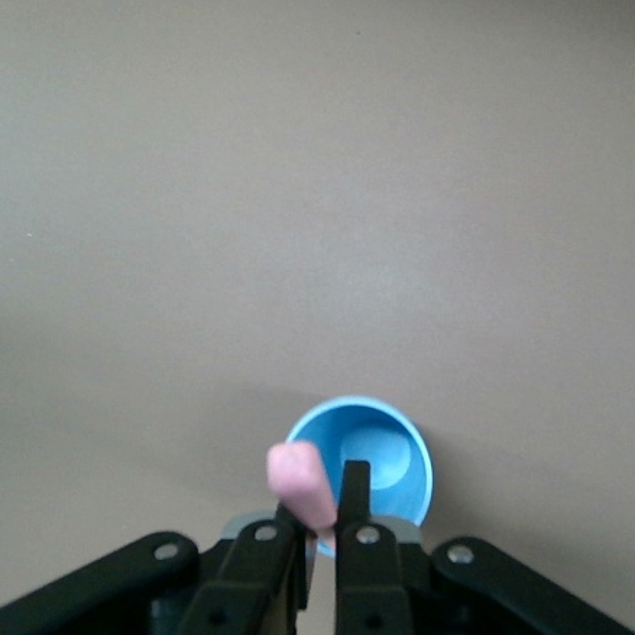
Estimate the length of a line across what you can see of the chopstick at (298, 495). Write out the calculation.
Real size ≈ 1.1 cm
Edges: (279, 502), (330, 486)
Size in pixels = √((330 − 279)² + (502 − 486)²) = 53 px
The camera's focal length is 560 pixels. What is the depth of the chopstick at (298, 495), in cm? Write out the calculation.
Depth = focal length × real size / size in pixels = 560 × 1.1 / 53 = 11.6 cm
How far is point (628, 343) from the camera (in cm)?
37.3
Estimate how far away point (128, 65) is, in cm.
44.3
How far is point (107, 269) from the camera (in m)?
0.422
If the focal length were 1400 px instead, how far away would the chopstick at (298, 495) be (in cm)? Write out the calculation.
Depth = focal length × real size / size in pixels = 1400 × 1.1 / 53 = 29.1 cm
